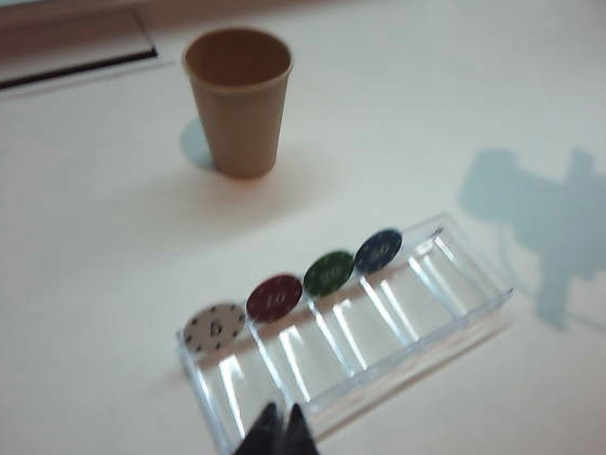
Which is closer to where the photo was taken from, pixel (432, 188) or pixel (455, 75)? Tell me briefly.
Pixel (432, 188).
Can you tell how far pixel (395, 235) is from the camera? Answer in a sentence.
It's 33.2 cm away.
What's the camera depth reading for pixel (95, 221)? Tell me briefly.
Roughly 36.5 cm.
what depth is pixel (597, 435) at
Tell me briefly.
Roughly 28.7 cm.
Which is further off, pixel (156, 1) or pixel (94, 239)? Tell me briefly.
Pixel (156, 1), I'd say.
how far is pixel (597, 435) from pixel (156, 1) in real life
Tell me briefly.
56.9 cm or so.
